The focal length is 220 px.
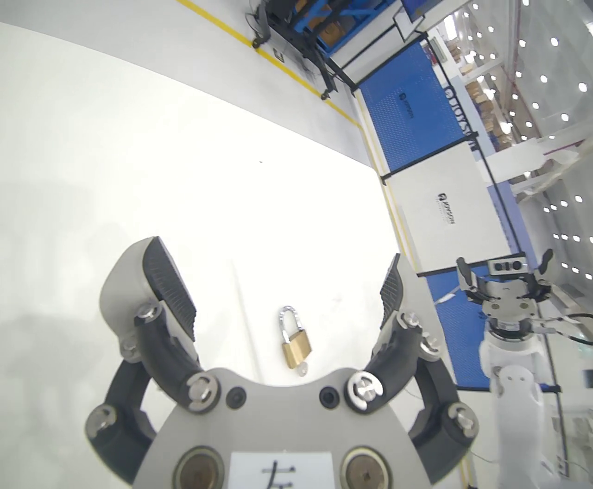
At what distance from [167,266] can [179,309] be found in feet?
0.068

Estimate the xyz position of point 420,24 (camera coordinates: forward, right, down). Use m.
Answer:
(2.196, 1.445, -2.401)

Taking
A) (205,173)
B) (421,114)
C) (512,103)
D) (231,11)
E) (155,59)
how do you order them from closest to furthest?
(205,173) → (155,59) → (231,11) → (421,114) → (512,103)

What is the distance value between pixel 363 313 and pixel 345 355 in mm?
111

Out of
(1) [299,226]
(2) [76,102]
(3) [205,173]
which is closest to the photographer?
(2) [76,102]

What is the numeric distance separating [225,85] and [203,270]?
1715 millimetres

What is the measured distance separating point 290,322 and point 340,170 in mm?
405

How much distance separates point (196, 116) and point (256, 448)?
1.101 feet

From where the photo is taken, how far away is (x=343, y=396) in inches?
2.39

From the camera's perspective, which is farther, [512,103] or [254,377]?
[512,103]

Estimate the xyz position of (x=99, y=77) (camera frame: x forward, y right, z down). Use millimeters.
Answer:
(207, -192, -171)

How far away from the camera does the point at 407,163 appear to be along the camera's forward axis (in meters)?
2.691

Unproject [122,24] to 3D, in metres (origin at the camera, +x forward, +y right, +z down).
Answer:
(1.039, -0.873, -1.163)

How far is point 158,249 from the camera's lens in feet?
0.324

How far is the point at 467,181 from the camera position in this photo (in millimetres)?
2307

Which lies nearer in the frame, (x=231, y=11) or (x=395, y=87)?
(x=231, y=11)

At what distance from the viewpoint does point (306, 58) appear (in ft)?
8.238

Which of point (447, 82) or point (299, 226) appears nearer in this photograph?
point (299, 226)

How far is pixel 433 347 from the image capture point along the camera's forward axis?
0.254 ft

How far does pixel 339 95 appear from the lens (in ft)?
9.186

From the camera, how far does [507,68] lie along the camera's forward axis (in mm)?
3667

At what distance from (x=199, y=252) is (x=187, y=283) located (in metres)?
0.037

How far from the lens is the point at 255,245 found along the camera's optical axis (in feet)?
0.987
